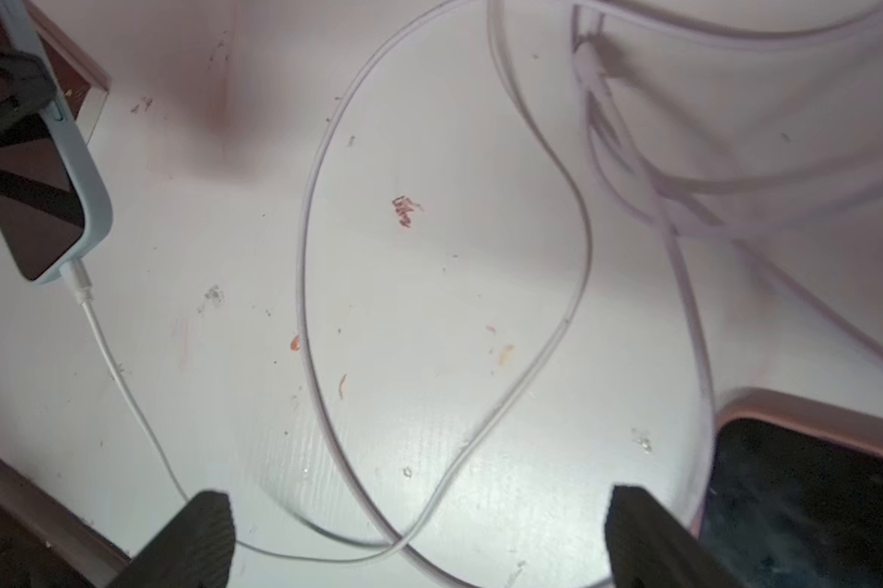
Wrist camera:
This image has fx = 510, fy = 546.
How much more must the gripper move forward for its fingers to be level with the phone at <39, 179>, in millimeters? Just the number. 130
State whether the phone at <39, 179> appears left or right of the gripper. left
